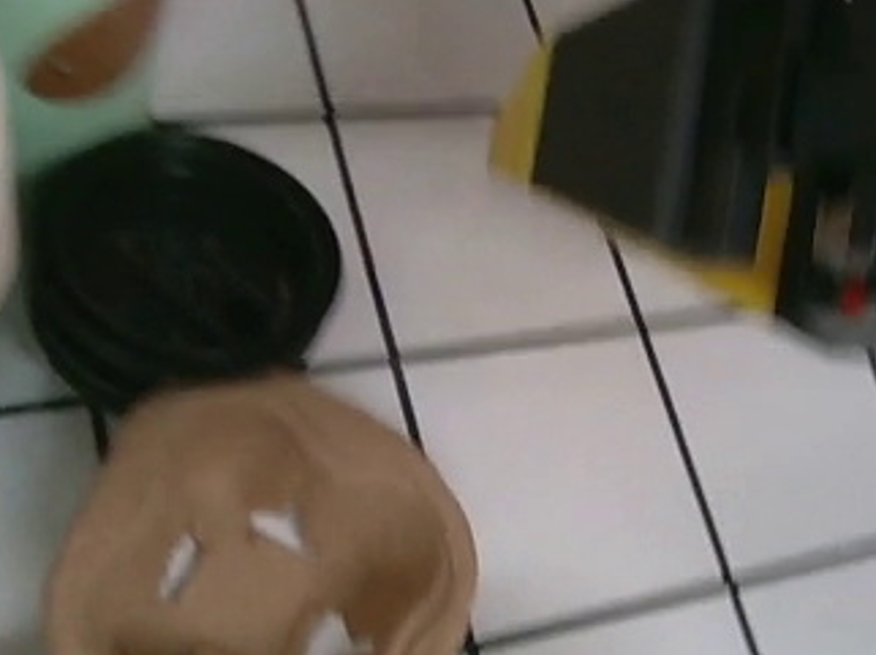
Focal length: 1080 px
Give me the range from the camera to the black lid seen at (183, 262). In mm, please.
327mm

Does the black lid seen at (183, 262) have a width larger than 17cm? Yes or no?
no

